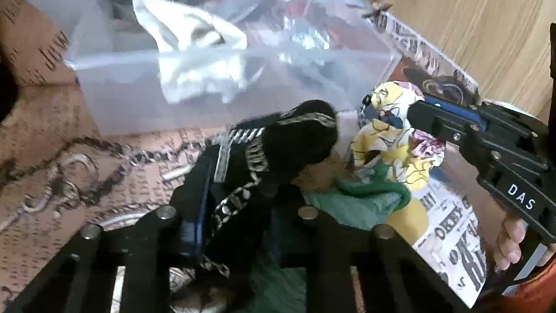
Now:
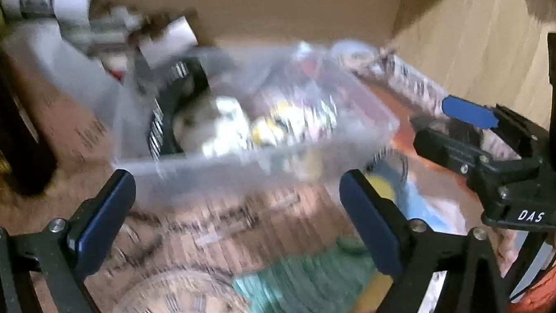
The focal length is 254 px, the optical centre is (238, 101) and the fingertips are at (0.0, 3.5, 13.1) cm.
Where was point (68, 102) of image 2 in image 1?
[33, 15]
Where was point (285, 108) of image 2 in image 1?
[272, 39]
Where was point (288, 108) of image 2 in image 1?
[275, 39]
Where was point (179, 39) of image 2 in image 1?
out of view
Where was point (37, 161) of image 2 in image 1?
out of view
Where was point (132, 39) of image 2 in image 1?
out of view
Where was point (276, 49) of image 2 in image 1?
out of view
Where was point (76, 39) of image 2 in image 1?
out of view
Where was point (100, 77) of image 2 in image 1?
out of view
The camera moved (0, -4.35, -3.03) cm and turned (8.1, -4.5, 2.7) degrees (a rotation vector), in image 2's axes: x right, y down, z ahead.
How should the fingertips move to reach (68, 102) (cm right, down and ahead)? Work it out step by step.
In image 1: (33, 15)
Lens distortion: too large to triangulate
Depth ≈ 20.4 cm
Right of the camera ≈ -16.4 cm
Down from the camera ≈ 0.1 cm
From the fingertips = (right, down, depth) - fingertips = (-16.4, 0.1, 20.4) - (0.0, 3.5, 13.1) = (-16.4, -3.4, 7.3) cm
Between the fingers? no
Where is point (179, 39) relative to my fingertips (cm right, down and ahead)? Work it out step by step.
In image 1: out of view, so can't triangulate
Depth ≈ 31.4 cm
Right of the camera ≈ -7.5 cm
Down from the camera ≈ -7.9 cm
From the fingertips = (right, down, depth) - fingertips = (-7.5, -7.9, 31.4) - (0.0, 3.5, 13.1) = (-7.5, -11.4, 18.3) cm
Between the fingers? no
